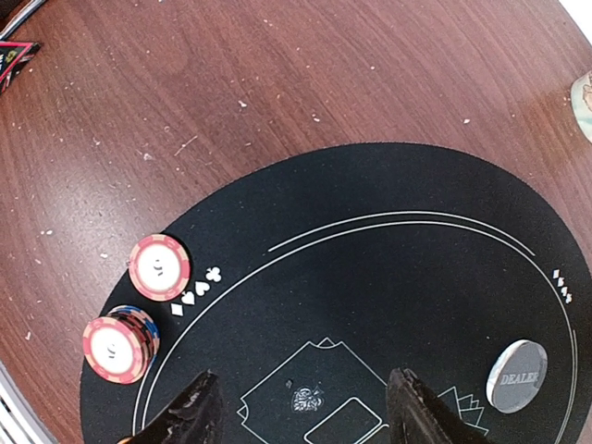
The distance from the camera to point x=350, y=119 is 0.193 m.
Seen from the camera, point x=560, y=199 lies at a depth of 0.207 m.
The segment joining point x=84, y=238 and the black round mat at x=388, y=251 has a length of 0.196 m.
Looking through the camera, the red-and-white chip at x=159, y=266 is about 0.171 m away.
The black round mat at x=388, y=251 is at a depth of 0.187 m.
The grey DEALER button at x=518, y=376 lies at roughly 0.182 m from the camera.
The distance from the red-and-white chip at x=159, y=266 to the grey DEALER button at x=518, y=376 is 0.269 m.
